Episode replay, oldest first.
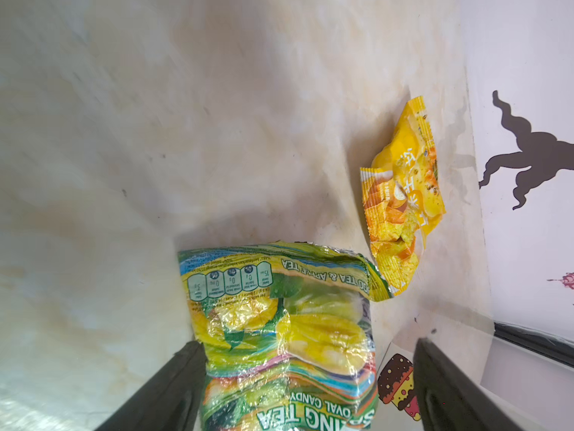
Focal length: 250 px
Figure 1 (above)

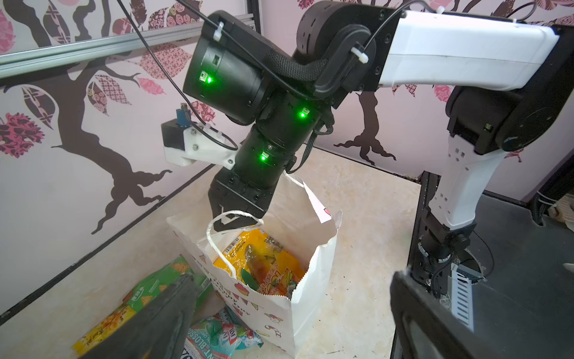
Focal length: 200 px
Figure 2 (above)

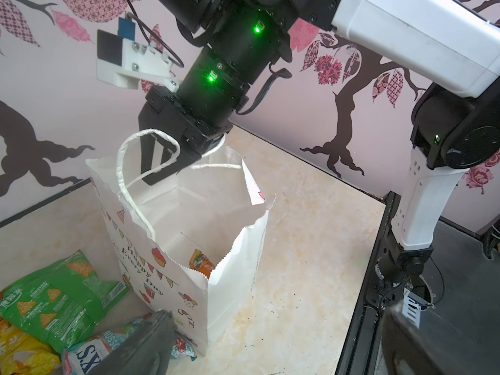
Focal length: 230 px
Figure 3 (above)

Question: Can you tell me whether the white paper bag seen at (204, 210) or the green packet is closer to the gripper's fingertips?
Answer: the white paper bag

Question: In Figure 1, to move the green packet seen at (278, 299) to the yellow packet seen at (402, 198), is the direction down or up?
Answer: up

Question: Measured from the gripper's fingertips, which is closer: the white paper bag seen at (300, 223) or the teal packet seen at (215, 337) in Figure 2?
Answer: the white paper bag

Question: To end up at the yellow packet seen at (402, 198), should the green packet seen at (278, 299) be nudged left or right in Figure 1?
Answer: right

